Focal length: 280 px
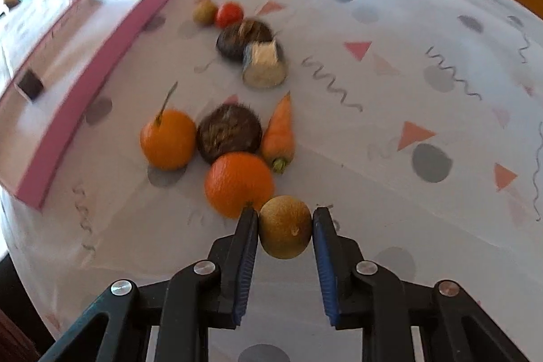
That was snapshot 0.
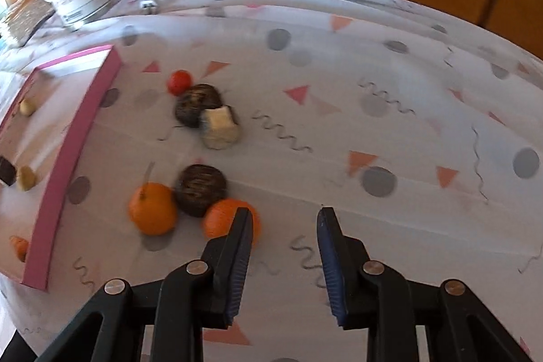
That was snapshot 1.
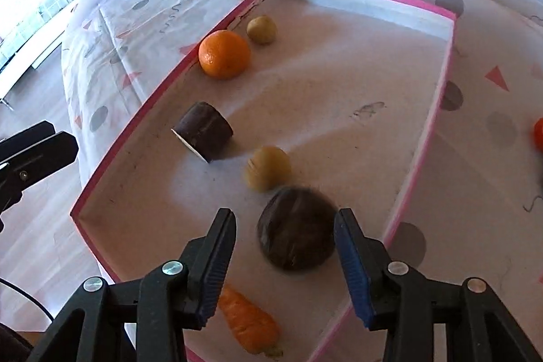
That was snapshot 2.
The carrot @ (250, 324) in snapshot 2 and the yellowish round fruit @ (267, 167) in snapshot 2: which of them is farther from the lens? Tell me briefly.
The farther one is the yellowish round fruit.
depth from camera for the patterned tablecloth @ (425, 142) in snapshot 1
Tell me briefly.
Looks like 9 in.
